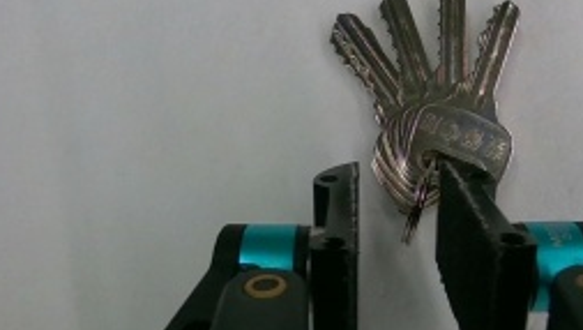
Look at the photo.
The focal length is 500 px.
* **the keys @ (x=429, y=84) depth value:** 121 millimeters.
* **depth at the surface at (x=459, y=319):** 82 millimeters.
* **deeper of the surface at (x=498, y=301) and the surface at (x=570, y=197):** The surface at (x=570, y=197).
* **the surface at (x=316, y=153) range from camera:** 128 millimeters.
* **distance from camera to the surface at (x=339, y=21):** 132 millimeters.
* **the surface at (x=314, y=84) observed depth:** 133 millimeters.
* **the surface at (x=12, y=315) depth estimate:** 130 millimeters.
